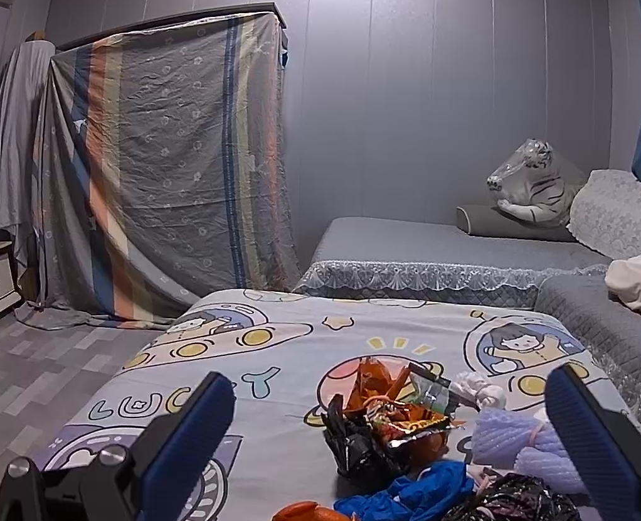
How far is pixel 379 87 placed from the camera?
2.15 m

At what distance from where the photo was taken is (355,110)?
2205 mm

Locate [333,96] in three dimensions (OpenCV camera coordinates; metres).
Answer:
(0.054, -0.991, 2.193)

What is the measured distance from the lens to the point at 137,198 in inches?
74.80

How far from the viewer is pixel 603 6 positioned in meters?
1.79

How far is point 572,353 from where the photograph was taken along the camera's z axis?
511 mm

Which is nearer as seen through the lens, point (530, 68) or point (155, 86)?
point (155, 86)

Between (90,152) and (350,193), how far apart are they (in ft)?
5.28

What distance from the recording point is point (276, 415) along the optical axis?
42.3cm

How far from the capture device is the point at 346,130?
2245 millimetres

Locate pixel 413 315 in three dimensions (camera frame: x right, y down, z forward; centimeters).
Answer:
(16.4, 9.8, 67.0)

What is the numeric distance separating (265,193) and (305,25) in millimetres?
1152

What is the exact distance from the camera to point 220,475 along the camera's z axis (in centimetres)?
32.4

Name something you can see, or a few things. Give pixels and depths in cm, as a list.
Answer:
- plush tiger (532, 184): 201.1 cm
- blue wrapper (413, 497): 25.7 cm

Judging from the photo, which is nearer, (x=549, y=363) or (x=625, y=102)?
(x=549, y=363)

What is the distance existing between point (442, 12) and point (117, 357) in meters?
2.67

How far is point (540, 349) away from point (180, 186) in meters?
1.79

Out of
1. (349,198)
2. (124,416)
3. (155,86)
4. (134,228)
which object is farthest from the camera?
(349,198)
